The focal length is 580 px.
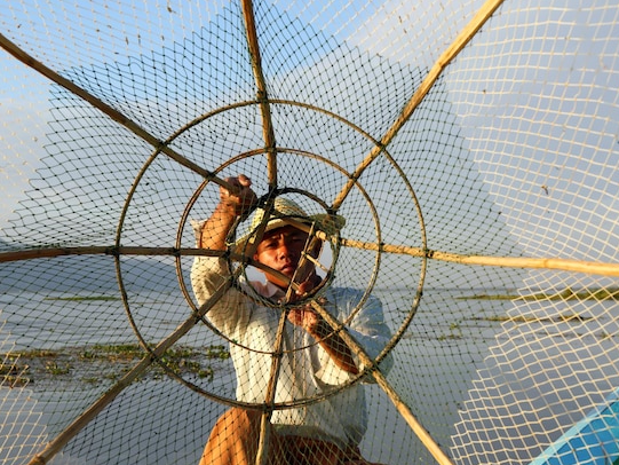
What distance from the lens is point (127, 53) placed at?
2.47m

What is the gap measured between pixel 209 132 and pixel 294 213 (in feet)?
2.11

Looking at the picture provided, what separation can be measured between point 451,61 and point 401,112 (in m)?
0.36

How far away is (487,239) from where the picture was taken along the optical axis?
283 cm

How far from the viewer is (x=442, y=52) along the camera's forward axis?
2.52m

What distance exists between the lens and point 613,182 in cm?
222

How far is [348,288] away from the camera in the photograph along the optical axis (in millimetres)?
3120

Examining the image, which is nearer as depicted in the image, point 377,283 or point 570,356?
point 377,283

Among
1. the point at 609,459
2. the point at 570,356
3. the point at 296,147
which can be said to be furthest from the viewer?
the point at 570,356

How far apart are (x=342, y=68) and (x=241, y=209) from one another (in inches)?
31.8

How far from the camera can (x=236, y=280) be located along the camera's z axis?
9.30 ft

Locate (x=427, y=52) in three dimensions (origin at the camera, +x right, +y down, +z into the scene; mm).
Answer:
(518, -793, 2584)

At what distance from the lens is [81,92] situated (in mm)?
2428

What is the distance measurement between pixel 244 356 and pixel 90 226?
3.14ft

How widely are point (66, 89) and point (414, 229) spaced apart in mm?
1757

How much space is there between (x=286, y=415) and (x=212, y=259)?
2.65ft

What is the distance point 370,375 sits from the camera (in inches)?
108

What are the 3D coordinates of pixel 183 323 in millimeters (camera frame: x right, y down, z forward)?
(-582, 421, 2680)

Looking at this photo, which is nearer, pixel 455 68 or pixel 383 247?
pixel 455 68

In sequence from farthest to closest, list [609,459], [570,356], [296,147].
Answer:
1. [570,356]
2. [296,147]
3. [609,459]

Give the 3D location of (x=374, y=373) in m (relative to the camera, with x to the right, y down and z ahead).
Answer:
(0.30, 0.66, 2.73)

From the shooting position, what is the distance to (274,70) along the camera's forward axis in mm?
2749
